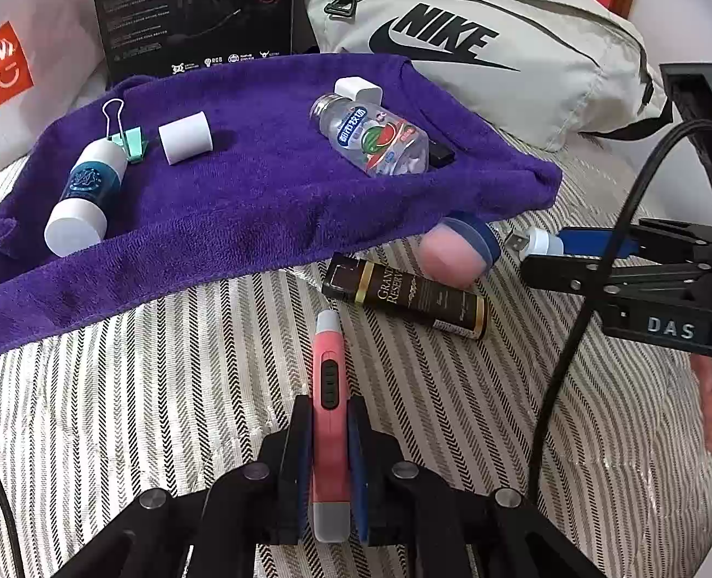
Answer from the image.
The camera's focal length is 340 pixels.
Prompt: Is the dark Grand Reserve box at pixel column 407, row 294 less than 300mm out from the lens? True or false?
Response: True

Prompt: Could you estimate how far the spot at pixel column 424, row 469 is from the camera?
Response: The depth is 75mm.

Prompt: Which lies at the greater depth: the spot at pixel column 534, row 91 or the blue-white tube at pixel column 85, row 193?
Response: The spot at pixel column 534, row 91, it's more distant.

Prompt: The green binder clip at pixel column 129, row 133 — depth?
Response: Estimated at 180mm.

